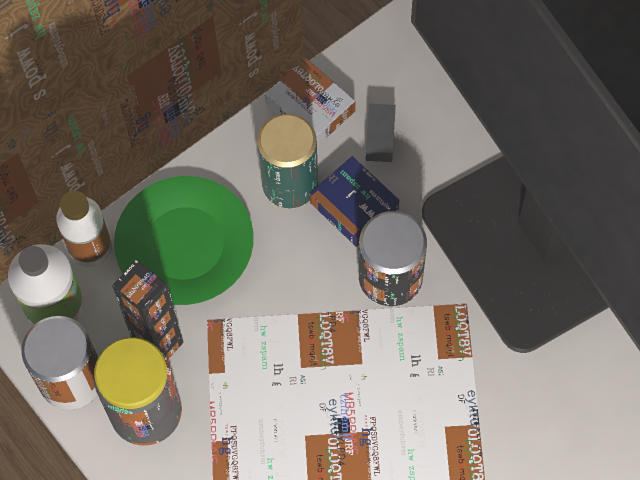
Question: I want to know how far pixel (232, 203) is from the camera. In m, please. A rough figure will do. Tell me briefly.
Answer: Estimated at 1.9 meters.

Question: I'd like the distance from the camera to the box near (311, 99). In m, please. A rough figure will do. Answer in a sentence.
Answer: It's about 1.9 meters away.

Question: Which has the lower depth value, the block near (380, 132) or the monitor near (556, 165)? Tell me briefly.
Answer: Going with the monitor.

